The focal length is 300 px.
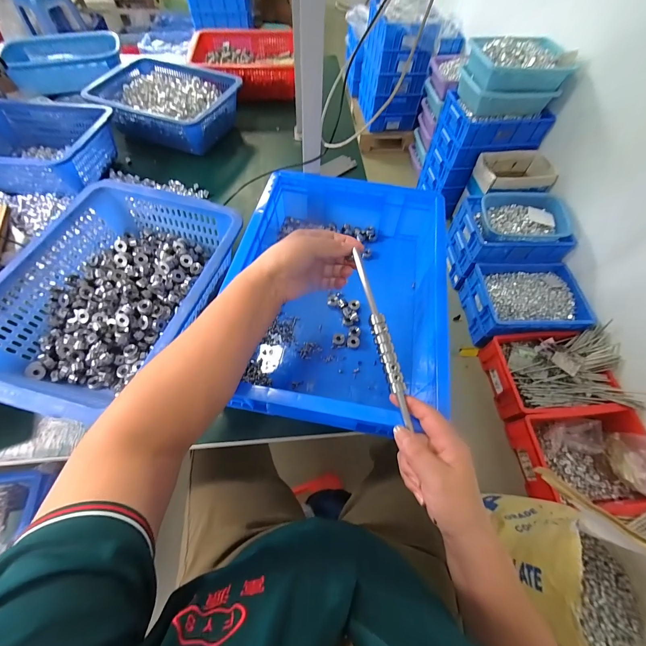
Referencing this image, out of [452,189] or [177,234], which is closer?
[177,234]

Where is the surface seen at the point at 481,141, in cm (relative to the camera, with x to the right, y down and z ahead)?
(74.7, -85.7, 141.7)

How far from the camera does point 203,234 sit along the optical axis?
53.0 centimetres

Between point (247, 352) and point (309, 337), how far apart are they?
0.548ft

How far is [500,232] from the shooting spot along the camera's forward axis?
1.327 metres

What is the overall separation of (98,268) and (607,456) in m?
1.608

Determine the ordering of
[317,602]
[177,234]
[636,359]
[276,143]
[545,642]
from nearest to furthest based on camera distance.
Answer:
[317,602] → [545,642] → [177,234] → [276,143] → [636,359]

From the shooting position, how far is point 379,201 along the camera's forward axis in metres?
0.549

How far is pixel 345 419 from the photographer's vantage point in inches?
13.96

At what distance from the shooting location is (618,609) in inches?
26.04

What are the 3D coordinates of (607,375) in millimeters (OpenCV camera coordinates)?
(1094, 202, 1154)

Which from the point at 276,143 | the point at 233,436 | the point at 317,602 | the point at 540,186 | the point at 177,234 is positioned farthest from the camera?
the point at 540,186

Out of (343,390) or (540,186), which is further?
(540,186)

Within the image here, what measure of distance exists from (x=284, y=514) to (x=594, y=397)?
1.264 meters

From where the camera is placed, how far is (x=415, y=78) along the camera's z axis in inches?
70.20

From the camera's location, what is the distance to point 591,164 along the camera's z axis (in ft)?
4.152

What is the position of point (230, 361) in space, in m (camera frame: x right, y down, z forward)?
(-0.097, 0.041, 0.317)

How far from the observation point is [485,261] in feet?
4.435

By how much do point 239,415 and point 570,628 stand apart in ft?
2.025

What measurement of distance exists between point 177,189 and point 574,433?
1588 mm

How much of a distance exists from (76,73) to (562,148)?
186.8cm

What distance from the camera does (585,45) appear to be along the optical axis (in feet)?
3.965

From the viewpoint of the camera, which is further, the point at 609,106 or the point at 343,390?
the point at 609,106
